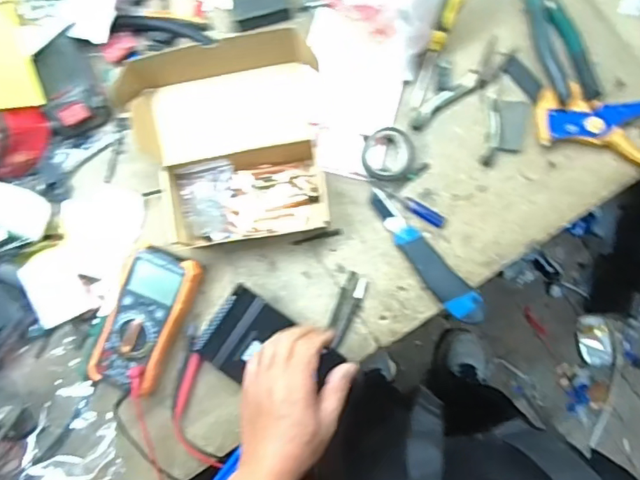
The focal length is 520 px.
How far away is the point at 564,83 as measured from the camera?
0.609 meters

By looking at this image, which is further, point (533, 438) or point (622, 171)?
point (622, 171)

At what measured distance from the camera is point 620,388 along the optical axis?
1280 mm

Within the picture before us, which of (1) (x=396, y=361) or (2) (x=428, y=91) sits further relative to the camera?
(1) (x=396, y=361)

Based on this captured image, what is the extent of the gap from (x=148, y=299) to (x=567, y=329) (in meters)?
1.079

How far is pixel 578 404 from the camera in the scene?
50.55 inches

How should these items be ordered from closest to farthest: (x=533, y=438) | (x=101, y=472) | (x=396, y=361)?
(x=533, y=438), (x=101, y=472), (x=396, y=361)

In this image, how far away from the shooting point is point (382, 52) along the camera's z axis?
24.90 inches

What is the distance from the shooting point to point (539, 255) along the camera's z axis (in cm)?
129.4

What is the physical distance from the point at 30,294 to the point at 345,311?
1.235 ft

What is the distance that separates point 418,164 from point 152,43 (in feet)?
1.215

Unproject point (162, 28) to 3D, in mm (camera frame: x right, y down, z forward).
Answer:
(-201, -269, 667)

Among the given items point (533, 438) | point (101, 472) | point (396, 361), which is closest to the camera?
point (533, 438)

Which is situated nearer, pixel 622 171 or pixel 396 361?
pixel 622 171

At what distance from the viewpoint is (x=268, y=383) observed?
500 millimetres

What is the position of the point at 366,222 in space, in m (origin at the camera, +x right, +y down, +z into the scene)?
(0.057, -0.021, 0.642)

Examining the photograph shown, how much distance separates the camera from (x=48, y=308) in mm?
617

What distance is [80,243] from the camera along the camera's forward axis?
2.143ft

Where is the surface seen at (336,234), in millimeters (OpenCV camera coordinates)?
(19, -6, 645)

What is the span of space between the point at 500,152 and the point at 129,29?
0.486 m

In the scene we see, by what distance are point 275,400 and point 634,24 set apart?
604 millimetres

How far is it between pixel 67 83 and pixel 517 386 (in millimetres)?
1181

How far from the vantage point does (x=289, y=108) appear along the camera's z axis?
644 mm
